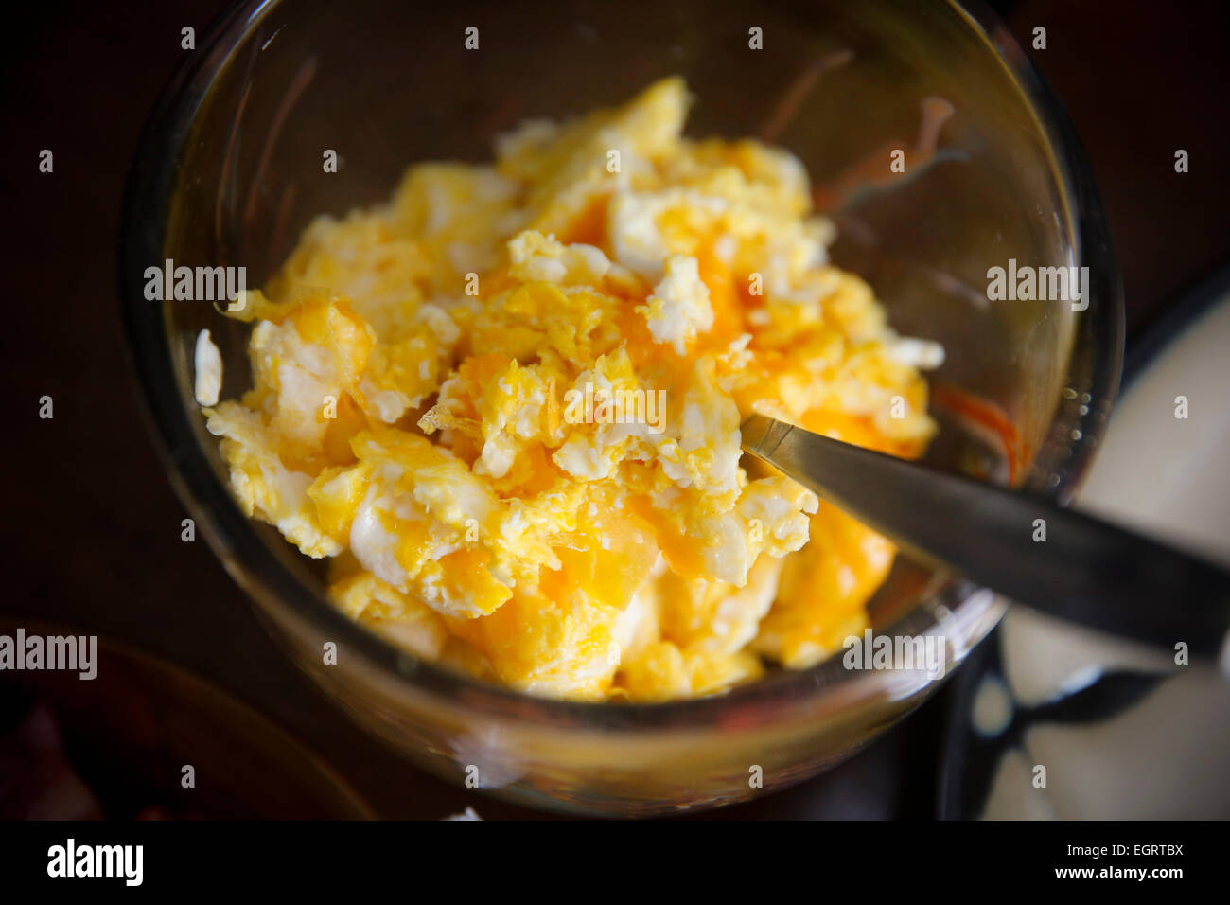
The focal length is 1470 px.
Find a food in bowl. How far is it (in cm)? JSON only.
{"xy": [578, 412], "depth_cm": 15.5}
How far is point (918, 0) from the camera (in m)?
0.173
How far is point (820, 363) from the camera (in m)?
0.173
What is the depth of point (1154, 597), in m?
0.121
